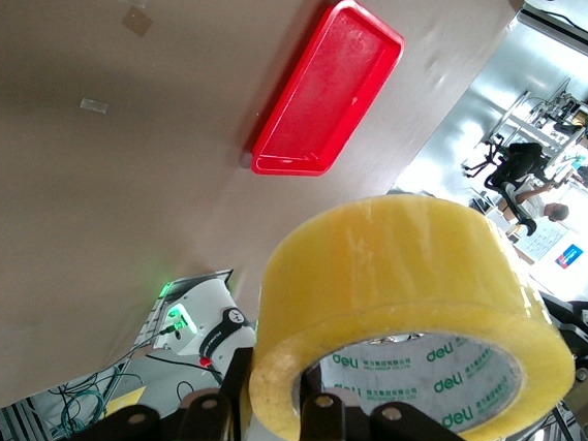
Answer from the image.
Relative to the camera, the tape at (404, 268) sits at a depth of 11.8 centimeters.
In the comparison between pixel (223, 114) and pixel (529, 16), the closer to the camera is pixel (223, 114).
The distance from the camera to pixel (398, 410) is 10.8 centimeters.
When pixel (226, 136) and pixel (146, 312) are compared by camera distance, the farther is pixel (146, 312).
